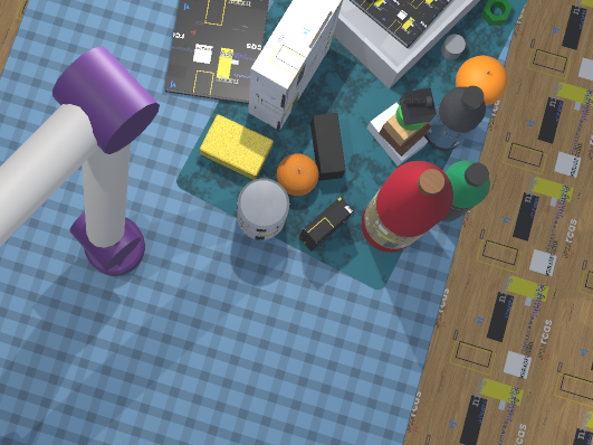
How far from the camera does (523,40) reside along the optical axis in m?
2.418

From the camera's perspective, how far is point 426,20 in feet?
4.887

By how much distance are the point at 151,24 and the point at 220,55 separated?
0.127 m

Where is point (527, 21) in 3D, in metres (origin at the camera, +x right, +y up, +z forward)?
(0.588, 0.512, 2.427)

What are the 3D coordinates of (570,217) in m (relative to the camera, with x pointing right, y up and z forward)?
(0.669, 0.013, 2.348)

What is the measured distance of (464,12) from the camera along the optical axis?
1476mm

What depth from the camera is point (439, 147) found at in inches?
57.38

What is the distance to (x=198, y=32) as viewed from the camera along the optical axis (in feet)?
4.789

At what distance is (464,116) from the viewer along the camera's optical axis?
4.362ft

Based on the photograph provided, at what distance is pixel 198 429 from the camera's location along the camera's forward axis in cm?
137.7

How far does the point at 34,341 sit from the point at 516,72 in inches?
59.06

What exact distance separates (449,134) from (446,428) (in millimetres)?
1059

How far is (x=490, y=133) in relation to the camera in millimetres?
2371

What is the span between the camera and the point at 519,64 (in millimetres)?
2407

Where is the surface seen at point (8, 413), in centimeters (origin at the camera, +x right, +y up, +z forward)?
(-42.5, -28.2, 136.2)
